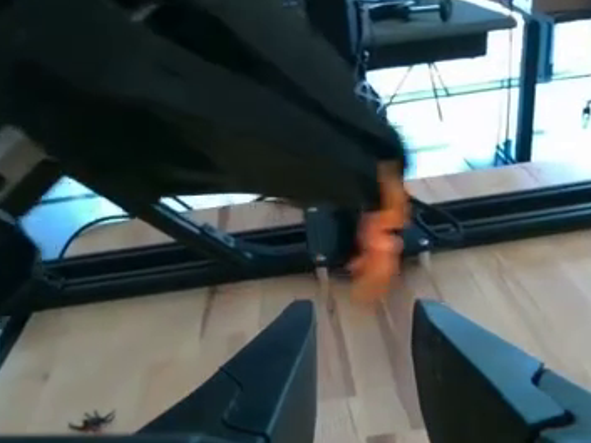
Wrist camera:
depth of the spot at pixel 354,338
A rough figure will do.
19 inches

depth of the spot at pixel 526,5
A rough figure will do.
82 inches

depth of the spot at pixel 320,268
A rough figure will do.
22 inches

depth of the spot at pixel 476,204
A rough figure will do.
24 inches

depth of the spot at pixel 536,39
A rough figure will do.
94 inches

